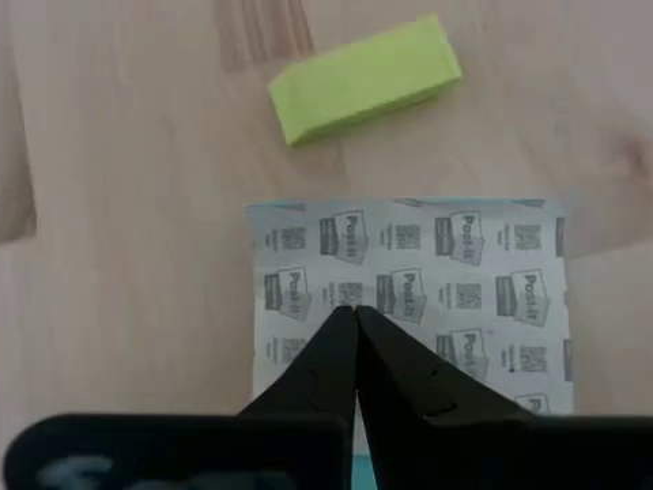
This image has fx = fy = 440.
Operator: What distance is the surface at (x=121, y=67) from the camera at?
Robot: 13.4 centimeters
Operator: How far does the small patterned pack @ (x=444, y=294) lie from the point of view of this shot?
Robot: 11.6 centimeters
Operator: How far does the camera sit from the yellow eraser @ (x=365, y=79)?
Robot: 12.1 centimeters
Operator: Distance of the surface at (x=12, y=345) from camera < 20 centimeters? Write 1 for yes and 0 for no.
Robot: 1
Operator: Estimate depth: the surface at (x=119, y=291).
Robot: 12.5 centimeters
